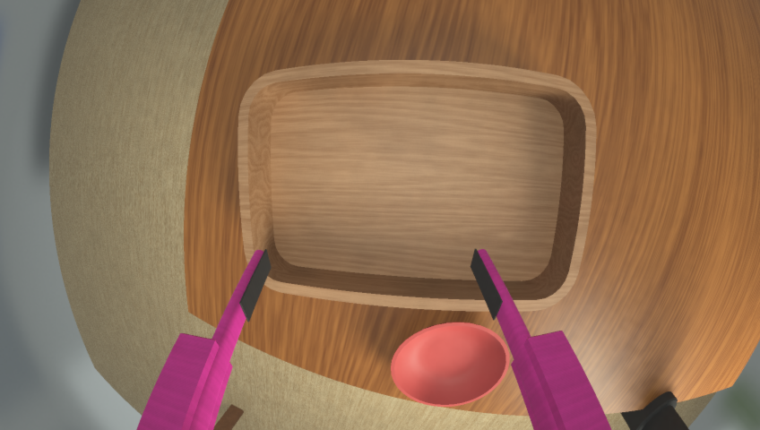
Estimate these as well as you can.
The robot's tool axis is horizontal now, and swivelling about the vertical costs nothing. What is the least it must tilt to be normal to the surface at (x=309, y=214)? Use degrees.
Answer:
about 90°
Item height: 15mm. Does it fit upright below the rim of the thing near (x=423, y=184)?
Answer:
yes
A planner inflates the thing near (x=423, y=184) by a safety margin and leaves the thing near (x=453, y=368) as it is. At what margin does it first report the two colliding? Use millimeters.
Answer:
about 19mm
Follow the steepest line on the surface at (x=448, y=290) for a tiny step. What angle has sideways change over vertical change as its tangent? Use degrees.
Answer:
about 0°
